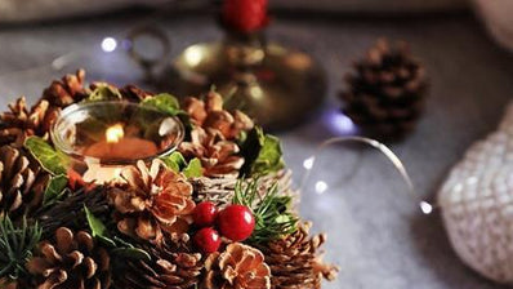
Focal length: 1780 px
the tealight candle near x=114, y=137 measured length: 5.7 cm.
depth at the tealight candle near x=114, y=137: 78.6 cm.
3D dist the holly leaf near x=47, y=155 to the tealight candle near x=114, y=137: 3.8 cm.
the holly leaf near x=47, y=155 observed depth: 76.2 cm.
